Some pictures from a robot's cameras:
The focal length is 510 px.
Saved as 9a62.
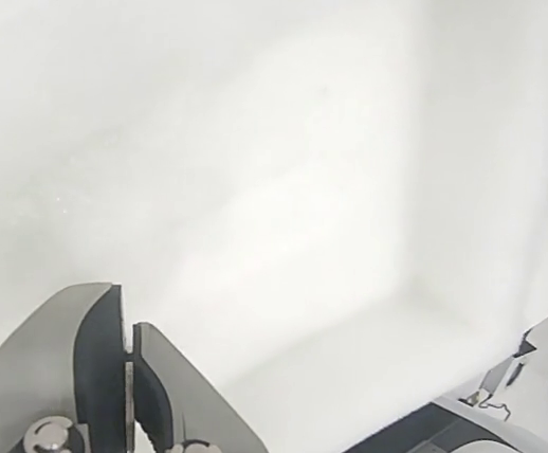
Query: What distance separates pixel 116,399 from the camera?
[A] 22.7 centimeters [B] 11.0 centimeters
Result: B
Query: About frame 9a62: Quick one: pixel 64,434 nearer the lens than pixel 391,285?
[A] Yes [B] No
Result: A
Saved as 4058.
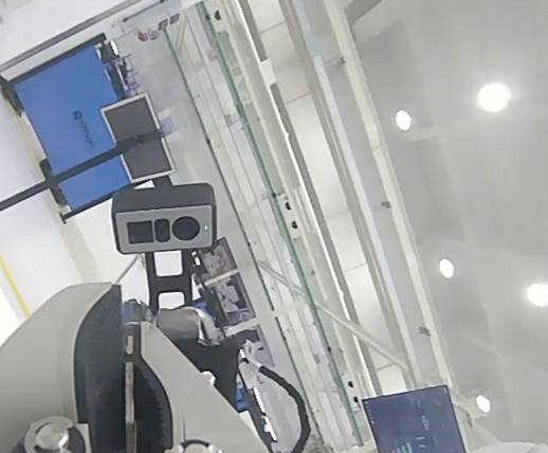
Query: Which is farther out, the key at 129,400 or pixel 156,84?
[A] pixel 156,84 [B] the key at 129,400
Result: A
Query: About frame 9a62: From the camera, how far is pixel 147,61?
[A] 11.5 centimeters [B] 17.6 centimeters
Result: A
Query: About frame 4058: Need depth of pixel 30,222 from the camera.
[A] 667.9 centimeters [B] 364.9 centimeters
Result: B
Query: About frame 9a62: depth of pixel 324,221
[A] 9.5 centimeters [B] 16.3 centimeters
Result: B
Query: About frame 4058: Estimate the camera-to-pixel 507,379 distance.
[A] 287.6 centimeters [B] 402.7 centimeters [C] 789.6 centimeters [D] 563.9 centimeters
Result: D
